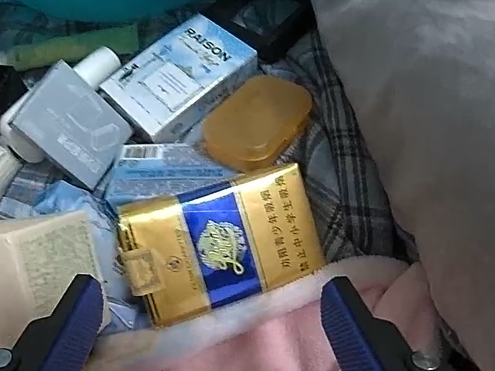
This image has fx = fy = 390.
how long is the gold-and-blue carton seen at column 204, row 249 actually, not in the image 8.6 centimeters
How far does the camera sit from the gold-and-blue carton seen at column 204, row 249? 16.5 centimeters
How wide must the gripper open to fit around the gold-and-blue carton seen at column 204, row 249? 5.2 centimeters
